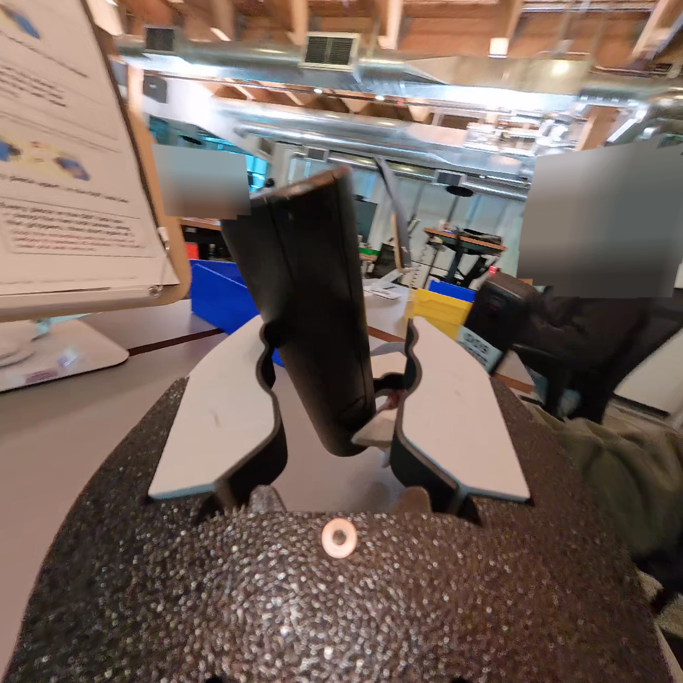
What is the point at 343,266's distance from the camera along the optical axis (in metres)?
0.10

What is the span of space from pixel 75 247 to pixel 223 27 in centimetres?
578.2

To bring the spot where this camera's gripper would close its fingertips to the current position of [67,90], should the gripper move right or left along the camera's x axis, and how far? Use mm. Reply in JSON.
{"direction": "left", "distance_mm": 273}

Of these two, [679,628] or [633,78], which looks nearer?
[679,628]

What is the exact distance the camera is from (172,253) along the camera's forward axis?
0.37m

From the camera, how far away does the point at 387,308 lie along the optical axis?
3.381 ft

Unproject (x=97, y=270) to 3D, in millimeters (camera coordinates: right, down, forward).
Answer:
(-240, -70, 282)

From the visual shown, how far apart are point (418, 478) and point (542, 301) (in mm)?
1294

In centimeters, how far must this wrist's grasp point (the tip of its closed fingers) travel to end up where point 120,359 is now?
35.3

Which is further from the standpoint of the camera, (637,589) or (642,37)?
(642,37)

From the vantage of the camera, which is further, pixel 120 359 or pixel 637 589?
pixel 120 359

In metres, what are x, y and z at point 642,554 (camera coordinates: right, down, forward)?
(0.289, 0.204, 0.275)

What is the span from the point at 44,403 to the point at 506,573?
1.251 feet

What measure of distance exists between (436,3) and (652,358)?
443.5 centimetres

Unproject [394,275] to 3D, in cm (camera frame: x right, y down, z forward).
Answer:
(23.7, -29.8, 128.5)

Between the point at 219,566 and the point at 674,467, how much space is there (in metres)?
0.42

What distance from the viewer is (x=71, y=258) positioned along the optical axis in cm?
26.6

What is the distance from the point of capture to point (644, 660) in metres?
0.04

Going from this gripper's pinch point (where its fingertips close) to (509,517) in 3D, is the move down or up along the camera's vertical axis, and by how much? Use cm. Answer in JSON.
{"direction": "down", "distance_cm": 4.5}

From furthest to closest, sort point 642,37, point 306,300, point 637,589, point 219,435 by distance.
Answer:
1. point 642,37
2. point 306,300
3. point 219,435
4. point 637,589

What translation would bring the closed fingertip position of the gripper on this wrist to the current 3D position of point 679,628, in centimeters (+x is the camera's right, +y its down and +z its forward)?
(33.5, 29.5, 14.1)

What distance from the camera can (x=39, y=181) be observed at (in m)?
0.26

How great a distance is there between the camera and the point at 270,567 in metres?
0.04

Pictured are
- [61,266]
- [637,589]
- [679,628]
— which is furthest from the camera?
[679,628]

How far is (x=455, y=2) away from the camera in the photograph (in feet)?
9.96

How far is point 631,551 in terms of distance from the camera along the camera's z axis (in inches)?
10.86

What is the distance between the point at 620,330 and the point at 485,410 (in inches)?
42.38
